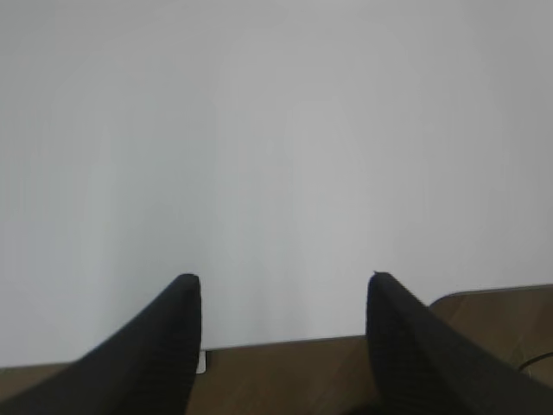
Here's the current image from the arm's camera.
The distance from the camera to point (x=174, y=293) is 10 cm.
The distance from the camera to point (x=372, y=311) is 11 cm.
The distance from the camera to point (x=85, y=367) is 8 cm.
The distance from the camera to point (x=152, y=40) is 43 cm.
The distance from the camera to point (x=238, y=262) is 34 cm.
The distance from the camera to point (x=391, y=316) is 10 cm.
